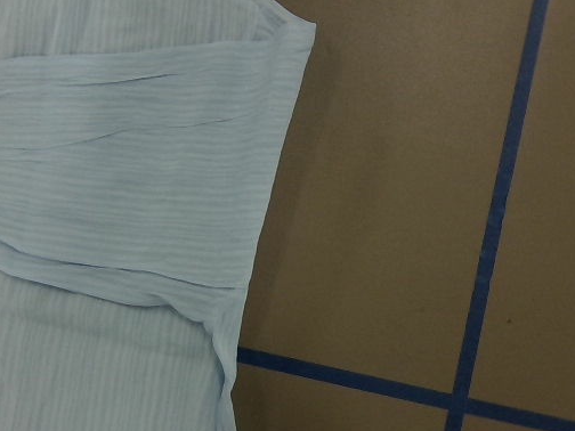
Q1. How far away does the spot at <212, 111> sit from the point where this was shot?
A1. About 0.336 m.

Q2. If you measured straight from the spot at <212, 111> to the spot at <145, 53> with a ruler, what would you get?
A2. About 0.059 m.

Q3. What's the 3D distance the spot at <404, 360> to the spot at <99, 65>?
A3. About 0.270 m.

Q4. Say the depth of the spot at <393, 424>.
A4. About 0.329 m.

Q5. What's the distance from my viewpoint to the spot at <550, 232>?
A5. About 0.338 m.

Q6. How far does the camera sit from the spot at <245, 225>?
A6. About 0.322 m.

